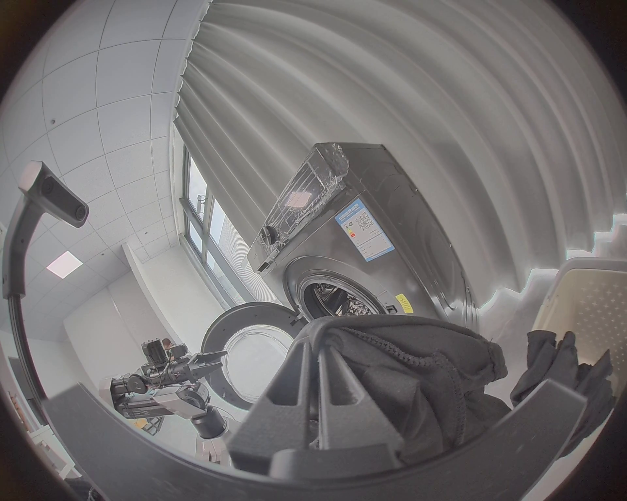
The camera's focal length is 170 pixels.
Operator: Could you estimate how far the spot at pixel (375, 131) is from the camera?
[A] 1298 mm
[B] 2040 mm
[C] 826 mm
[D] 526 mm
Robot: [D] 526 mm
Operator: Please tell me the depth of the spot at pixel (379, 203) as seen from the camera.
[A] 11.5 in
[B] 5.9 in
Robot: [A] 11.5 in
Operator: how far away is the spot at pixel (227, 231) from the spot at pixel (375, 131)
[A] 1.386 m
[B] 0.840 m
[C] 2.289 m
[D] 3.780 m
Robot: [C] 2.289 m
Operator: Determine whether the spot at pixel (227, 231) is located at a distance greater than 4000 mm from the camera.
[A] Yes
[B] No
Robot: [B] No
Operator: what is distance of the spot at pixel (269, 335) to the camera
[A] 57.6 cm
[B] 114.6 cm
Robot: [A] 57.6 cm
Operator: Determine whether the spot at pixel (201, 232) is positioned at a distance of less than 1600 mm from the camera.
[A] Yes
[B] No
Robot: [B] No
